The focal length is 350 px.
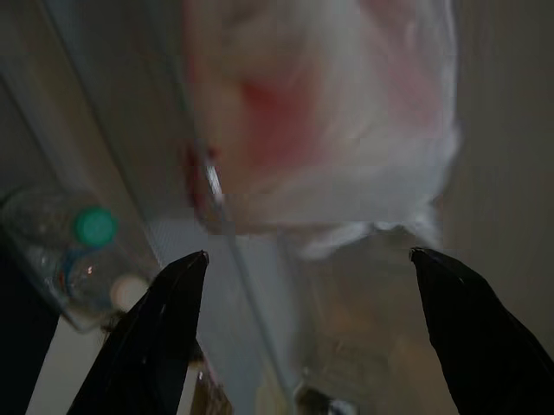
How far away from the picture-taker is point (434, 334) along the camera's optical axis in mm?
97

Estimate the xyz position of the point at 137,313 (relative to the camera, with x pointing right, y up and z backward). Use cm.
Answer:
(-2.9, -2.3, -7.3)

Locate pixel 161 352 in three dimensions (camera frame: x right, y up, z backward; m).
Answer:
(-0.025, -0.032, -0.075)

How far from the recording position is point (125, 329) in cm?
7.0

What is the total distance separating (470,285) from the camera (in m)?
0.081

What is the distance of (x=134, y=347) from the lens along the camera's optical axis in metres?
0.068

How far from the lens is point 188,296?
0.296ft

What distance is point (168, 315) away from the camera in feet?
0.251

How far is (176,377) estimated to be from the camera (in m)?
0.081

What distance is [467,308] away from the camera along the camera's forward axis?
0.262ft

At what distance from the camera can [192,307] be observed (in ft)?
0.308
